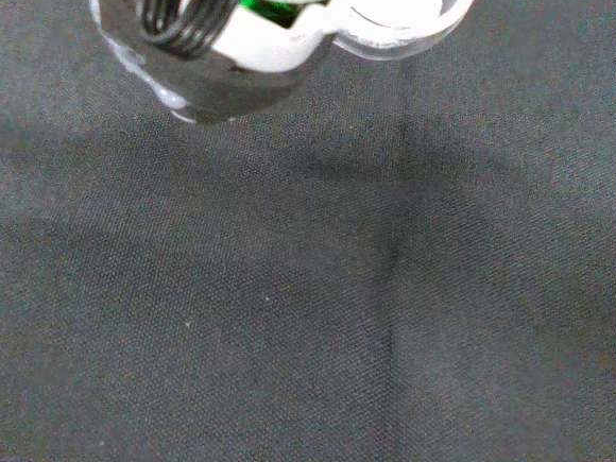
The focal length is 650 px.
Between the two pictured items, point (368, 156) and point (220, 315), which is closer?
point (220, 315)

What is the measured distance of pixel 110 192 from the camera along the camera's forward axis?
15.2 cm

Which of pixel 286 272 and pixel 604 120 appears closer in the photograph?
pixel 286 272

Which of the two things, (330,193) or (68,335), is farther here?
(330,193)

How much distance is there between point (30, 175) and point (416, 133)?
0.096m

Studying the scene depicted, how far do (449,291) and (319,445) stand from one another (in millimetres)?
46

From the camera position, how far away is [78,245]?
145 millimetres

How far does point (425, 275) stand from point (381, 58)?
0.064 meters

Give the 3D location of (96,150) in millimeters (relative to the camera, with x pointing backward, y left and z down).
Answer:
(-158, 51, -20)

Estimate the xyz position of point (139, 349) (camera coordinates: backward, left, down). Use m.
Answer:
(-0.135, 0.035, 0.025)

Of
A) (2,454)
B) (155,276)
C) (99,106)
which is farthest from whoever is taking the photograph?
(99,106)

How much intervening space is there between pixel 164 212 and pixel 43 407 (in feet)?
0.160

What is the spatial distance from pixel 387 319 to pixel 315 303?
0.053 ft

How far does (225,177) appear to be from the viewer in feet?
0.519

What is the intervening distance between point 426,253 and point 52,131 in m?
0.095

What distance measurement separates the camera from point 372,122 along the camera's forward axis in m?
0.172

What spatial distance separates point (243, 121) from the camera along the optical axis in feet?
0.549

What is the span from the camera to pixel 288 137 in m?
0.166

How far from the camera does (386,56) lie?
0.176m

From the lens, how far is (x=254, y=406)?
0.131 m

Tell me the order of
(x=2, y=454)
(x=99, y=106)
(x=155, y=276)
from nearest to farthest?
(x=2, y=454), (x=155, y=276), (x=99, y=106)

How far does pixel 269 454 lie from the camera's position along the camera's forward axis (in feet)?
0.417

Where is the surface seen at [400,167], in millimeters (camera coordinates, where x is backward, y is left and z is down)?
(-165, -24, -16)
